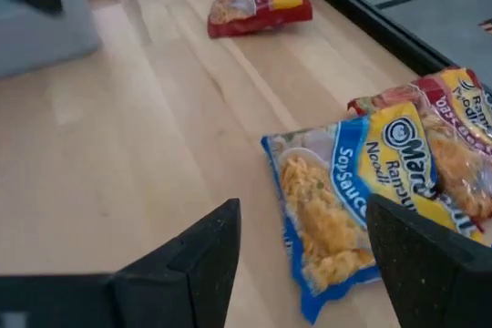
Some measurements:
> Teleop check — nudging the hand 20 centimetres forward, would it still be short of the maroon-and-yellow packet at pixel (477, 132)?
no
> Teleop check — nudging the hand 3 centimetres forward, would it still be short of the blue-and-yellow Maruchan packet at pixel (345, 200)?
yes
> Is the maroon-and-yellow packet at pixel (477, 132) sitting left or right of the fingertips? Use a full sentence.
The lateral correction needed for the maroon-and-yellow packet at pixel (477, 132) is to the right.
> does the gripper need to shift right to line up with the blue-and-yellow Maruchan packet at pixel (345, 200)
yes
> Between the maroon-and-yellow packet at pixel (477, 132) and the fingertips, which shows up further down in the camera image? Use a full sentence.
In the camera image, the fingertips appear further down.
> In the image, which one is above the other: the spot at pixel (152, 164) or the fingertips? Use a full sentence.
The spot at pixel (152, 164) appears above the fingertips in the image.
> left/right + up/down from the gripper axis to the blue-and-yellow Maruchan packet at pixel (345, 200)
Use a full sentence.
Aligning the claw with the blue-and-yellow Maruchan packet at pixel (345, 200) in the tool frame takes 3.4 centimetres to the right and 2.9 centimetres down.
